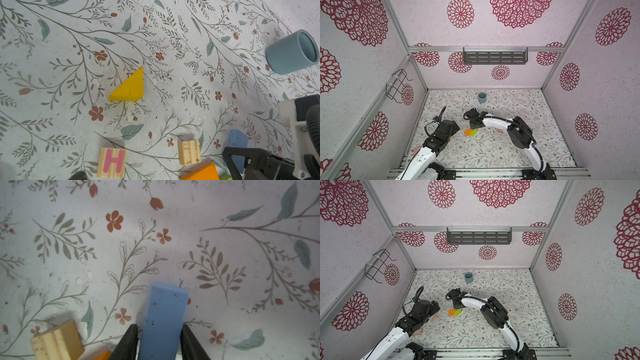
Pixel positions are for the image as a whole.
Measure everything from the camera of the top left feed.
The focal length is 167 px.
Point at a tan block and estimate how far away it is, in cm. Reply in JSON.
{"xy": [188, 152], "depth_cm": 23.9}
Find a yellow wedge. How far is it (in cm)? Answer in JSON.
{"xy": [128, 88], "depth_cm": 21.2}
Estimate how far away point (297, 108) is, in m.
0.206
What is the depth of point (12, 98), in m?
0.183
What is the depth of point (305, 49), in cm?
38.1
